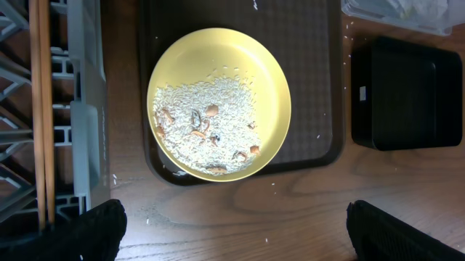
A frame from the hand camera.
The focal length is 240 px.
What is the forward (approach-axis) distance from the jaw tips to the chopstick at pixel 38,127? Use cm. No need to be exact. 12 centimeters
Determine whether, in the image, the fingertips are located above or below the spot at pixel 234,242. above
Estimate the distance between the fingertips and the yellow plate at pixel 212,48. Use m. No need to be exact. 0.24 meters
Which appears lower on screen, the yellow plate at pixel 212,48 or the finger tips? the finger tips
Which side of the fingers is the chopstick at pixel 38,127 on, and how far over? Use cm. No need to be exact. left 18 centimeters
